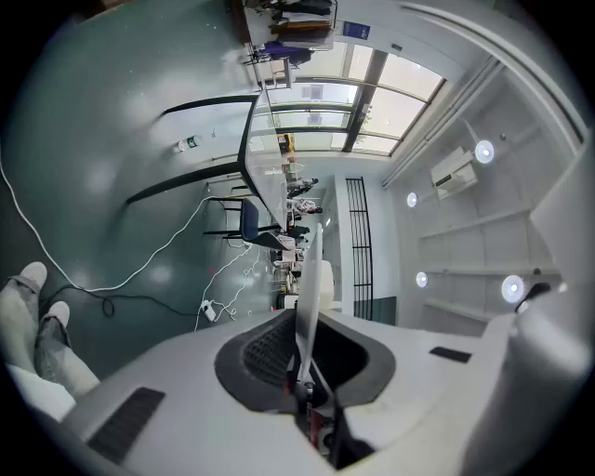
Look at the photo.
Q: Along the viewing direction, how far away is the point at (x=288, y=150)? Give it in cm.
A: About 421.0 cm.
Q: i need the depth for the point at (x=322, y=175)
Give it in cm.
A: About 559.4 cm.
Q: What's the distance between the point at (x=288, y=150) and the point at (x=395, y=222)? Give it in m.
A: About 5.259 m.
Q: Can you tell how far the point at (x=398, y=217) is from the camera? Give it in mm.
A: About 5316 mm.
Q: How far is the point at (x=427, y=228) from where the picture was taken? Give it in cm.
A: About 390.4 cm.
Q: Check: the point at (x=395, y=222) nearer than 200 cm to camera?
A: Nope.
